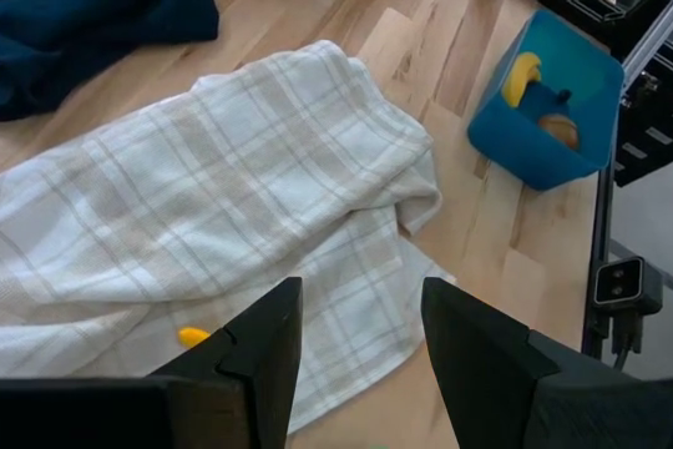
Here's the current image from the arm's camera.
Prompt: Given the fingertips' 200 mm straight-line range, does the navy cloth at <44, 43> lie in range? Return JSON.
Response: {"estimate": false}

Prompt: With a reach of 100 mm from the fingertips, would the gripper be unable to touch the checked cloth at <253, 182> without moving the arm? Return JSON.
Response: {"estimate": true}

